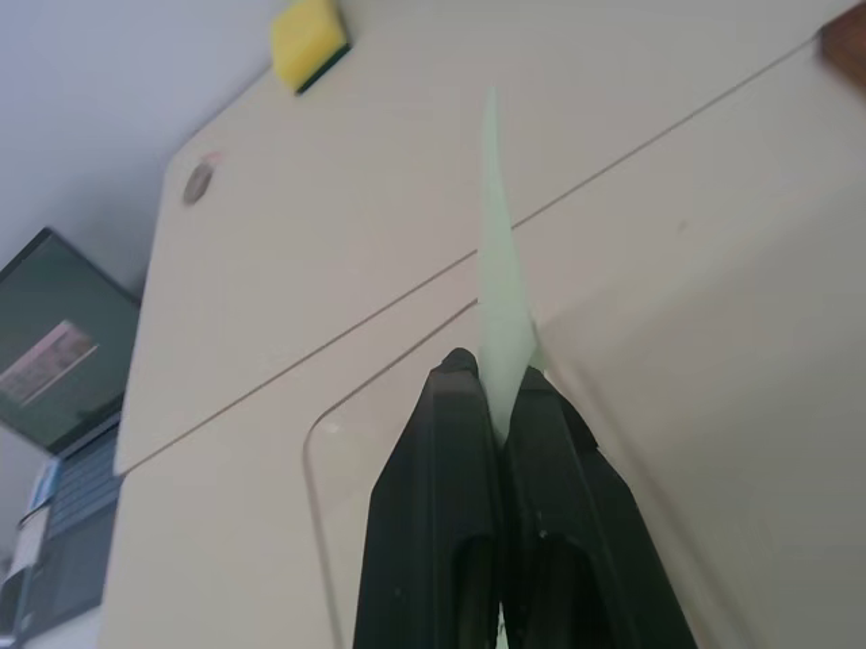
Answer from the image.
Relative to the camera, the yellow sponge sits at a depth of 467 mm.
